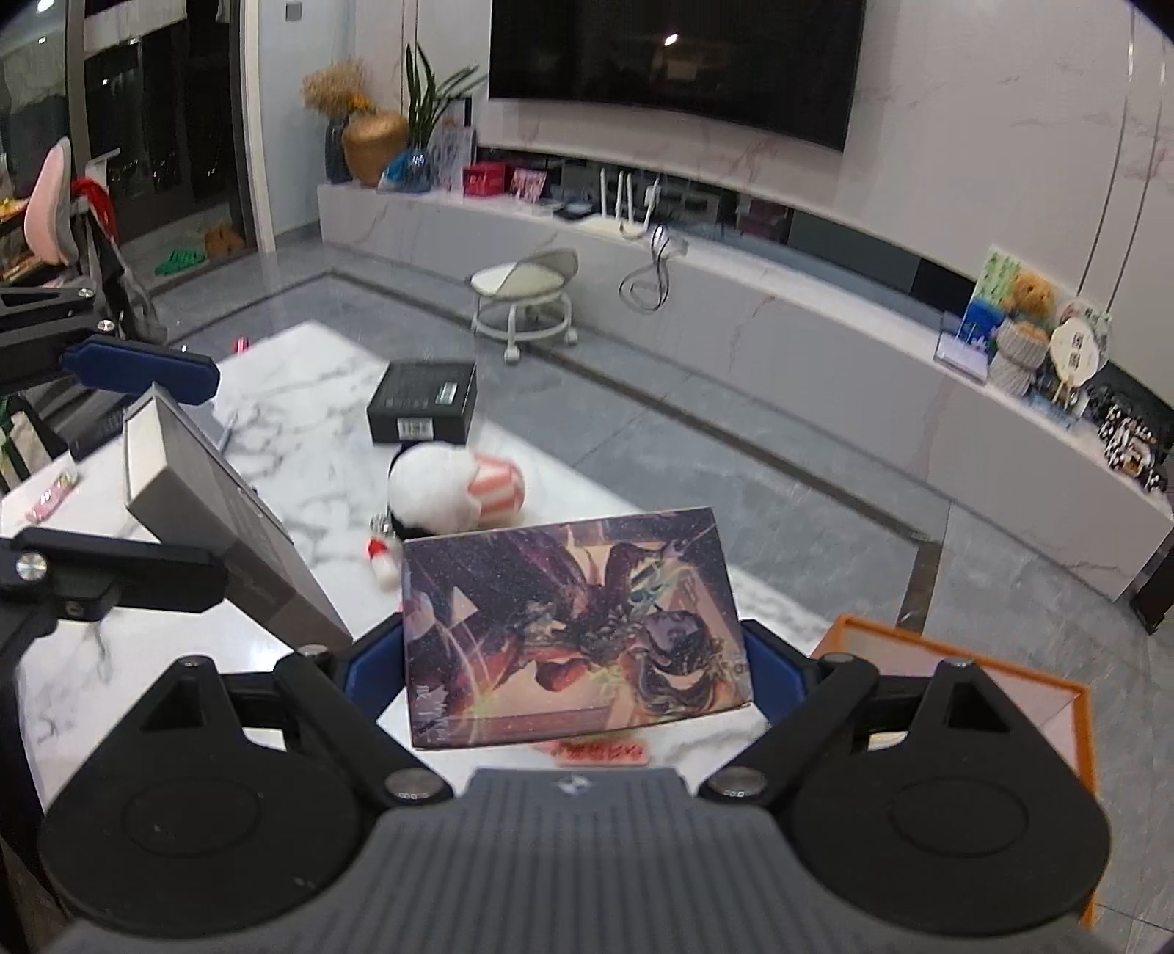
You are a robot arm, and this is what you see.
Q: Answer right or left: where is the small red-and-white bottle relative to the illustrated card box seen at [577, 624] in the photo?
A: left
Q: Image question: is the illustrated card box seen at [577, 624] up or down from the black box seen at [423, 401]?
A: down
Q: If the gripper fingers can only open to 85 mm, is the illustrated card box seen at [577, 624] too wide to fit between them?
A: no
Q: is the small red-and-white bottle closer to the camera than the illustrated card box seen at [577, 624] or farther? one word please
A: farther
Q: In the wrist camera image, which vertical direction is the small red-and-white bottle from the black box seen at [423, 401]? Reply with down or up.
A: down
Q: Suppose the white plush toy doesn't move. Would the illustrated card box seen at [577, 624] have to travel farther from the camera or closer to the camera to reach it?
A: farther
